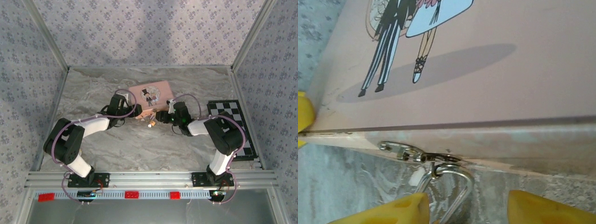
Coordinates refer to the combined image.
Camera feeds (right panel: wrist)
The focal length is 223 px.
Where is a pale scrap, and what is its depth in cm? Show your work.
Pixel: (419, 178)
Edge pixels: (411, 185), (422, 167)
Apparent size = √((422 - 411)² + (185 - 167)²) = 21 px
Real size ≈ 1.8 cm
Depth = focal length · real size / apparent size = 223 · 1.8 / 21 = 19.1 cm
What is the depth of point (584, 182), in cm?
10.9
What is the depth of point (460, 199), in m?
0.14
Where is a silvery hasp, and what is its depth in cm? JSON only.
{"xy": [405, 150], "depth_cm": 9.1}
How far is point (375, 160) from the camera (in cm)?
22.9
